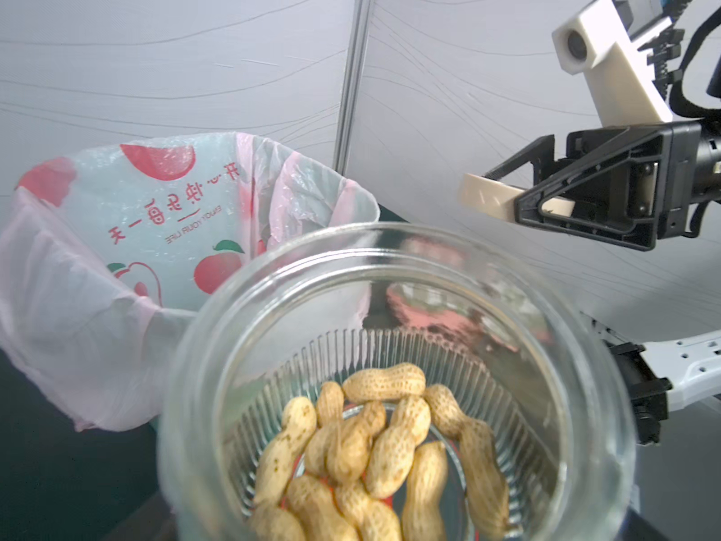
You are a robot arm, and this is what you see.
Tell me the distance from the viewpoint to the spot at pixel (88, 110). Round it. 46 centimetres.
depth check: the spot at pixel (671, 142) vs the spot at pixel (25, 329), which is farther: The spot at pixel (25, 329).
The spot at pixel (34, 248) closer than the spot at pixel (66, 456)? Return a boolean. True
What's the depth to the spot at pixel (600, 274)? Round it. 61 centimetres.
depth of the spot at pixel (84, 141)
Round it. 47 centimetres.
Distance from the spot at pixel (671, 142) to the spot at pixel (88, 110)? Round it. 65 centimetres.
